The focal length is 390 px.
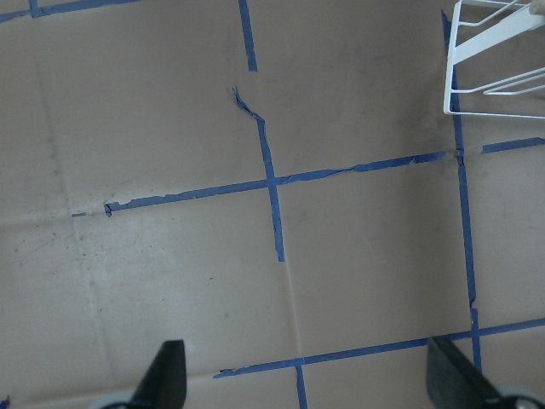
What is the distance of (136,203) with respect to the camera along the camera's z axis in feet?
1.597

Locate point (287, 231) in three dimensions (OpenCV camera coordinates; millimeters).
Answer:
(12, 37, 497)

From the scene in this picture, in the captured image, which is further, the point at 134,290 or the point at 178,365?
the point at 134,290

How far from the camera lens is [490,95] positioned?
1.583 feet

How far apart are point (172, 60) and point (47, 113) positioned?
0.535 ft

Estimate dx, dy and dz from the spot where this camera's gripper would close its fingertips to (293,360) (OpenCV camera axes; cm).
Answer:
(1.0, 14.9, 35.9)

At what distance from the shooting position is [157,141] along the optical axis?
0.478 metres

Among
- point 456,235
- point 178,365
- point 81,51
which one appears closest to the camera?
point 178,365

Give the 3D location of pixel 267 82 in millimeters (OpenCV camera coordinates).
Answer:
(-12, -144, 474)

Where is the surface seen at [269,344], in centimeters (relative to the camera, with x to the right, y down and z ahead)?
(-1.1, 18.7, 51.5)

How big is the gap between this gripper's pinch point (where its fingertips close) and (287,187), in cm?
34.0

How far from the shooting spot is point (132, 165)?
0.481 meters

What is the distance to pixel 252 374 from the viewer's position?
0.519 metres

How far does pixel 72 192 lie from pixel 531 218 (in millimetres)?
579

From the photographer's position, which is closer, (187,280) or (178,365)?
(178,365)

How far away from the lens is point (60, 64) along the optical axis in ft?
1.520

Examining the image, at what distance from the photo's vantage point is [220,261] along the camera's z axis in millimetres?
499

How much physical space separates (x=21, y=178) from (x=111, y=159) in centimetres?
11.2

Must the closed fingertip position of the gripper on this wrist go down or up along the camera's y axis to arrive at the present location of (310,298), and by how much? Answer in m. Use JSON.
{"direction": "down", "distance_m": 0.065}

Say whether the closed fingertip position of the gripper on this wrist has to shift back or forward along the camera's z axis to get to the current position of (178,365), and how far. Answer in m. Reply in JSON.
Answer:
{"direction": "back", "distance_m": 0.024}

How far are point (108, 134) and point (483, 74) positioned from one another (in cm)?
46.1

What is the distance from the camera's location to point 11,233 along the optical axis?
1.595 ft

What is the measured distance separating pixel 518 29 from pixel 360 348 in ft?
1.322

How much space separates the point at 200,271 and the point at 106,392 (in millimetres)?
207

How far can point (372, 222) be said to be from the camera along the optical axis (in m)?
0.499

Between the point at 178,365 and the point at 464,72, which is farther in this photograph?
the point at 464,72

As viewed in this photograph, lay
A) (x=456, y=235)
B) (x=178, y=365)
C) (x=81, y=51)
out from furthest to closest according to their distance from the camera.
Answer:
(x=456, y=235)
(x=81, y=51)
(x=178, y=365)
